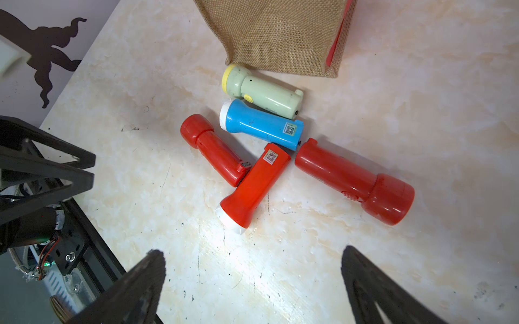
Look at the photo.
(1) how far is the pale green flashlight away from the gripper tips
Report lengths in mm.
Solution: 212
